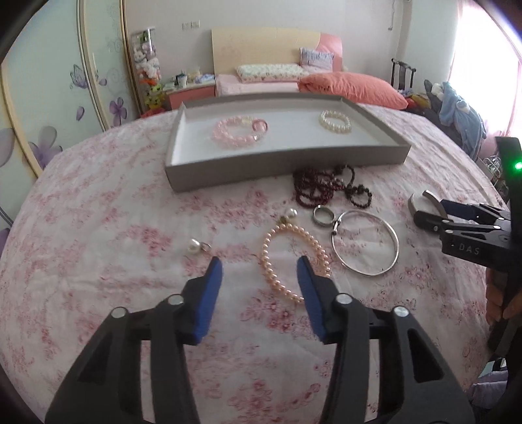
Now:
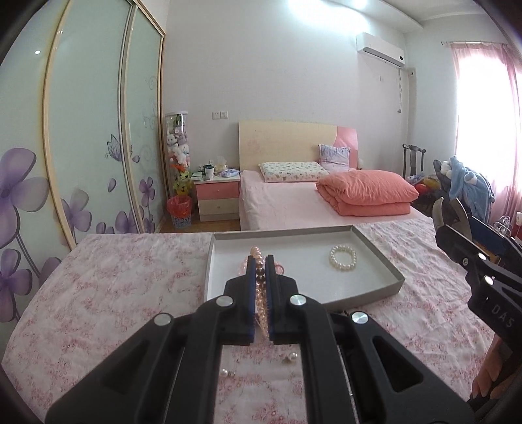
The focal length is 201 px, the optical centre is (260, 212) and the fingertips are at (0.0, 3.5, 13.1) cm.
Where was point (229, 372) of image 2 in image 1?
[202, 243]
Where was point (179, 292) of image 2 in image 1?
[143, 164]
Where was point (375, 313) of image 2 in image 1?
[383, 176]
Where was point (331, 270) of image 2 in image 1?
[323, 131]
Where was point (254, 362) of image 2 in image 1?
[237, 227]
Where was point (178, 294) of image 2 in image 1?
[141, 166]
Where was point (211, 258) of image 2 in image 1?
[181, 123]
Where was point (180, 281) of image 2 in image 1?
[145, 154]
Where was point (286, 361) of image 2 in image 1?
[282, 223]
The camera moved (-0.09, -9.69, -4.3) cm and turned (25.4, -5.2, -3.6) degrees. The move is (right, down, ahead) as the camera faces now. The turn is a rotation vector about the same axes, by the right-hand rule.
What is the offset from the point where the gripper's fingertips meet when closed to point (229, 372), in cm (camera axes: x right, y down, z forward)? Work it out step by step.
In image 1: (202, 243)
Lens distortion: too large to triangulate
Depth by eye ≈ 17.8 cm
Right of the camera ≈ -3.6 cm
Down from the camera ≈ 18.6 cm
From the fingertips = (right, down, depth) − fingertips = (-3.6, 18.6, 17.8) − (0.0, 3.5, 13.1) = (-3.6, 15.1, 4.7) cm
Between the fingers? no
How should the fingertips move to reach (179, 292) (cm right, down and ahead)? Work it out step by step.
In image 1: (143, 164)
Lens distortion: too large to triangulate
Depth by eye ≈ 29.7 cm
Right of the camera ≈ -13.4 cm
Down from the camera ≈ 13.2 cm
From the fingertips = (right, down, depth) − fingertips = (-13.4, 13.2, 29.7) − (0.0, 3.5, 13.1) = (-13.4, 9.7, 16.6) cm
Between the fingers? no
